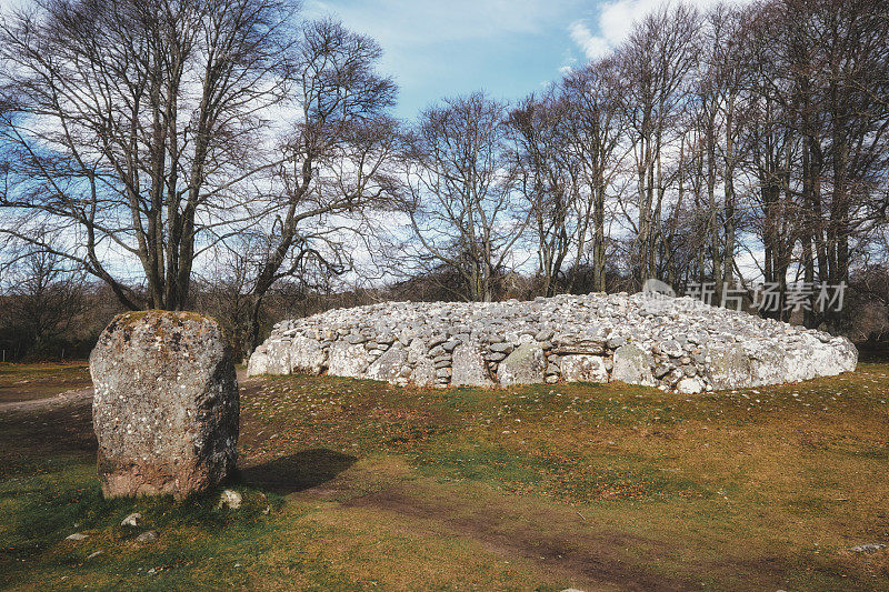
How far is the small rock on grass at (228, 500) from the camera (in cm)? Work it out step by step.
Edge pixels: (219, 499), (242, 499)
Real size ~ 24.4 cm
Size in the image = 242 - 219 = 23 px
Focal length ~ 480 px
Distance = focal length * real size / size in the image = 480 * 24.4 / 23 = 509.2 cm
